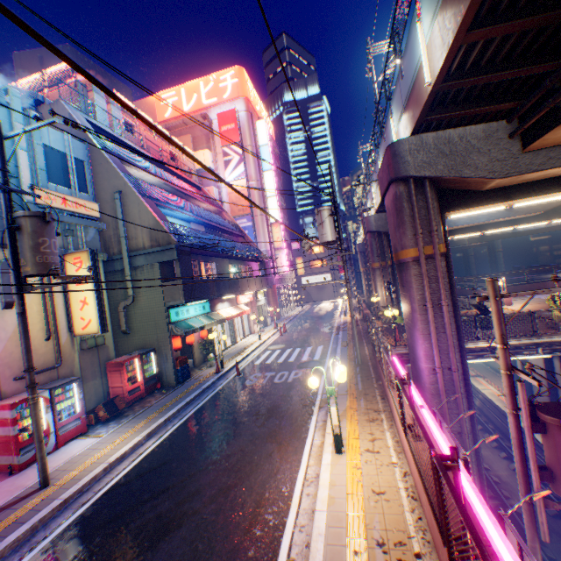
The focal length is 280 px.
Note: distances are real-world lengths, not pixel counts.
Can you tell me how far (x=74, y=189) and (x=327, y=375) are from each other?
14.3 meters

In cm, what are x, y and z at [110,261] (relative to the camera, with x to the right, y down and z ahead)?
(-933, -104, 1544)

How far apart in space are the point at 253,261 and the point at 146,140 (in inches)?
582

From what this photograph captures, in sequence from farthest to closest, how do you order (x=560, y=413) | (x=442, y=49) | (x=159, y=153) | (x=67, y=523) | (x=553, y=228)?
1. (x=553, y=228)
2. (x=159, y=153)
3. (x=442, y=49)
4. (x=67, y=523)
5. (x=560, y=413)

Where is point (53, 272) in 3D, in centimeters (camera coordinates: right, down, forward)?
(-591, -22, 731)

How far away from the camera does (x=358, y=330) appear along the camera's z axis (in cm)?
2208

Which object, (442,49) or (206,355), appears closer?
(442,49)

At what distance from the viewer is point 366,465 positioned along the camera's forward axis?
6.53 m

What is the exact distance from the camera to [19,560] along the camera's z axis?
18.2 feet

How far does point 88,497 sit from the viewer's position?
7129 millimetres

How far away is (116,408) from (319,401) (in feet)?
28.6

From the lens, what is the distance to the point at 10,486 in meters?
7.74

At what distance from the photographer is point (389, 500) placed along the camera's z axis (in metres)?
5.45

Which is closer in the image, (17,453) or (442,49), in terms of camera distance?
(442,49)

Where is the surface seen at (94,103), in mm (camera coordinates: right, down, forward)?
(-12379, -11738, 18641)

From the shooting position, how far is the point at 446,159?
1032 centimetres

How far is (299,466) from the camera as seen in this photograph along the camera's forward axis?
714 cm

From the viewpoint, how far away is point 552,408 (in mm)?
5762

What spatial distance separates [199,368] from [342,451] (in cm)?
1238

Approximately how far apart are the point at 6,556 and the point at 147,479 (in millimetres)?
2725

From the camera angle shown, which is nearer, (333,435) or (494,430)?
(333,435)

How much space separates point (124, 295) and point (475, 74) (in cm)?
1714

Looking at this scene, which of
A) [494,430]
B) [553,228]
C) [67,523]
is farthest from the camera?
[553,228]
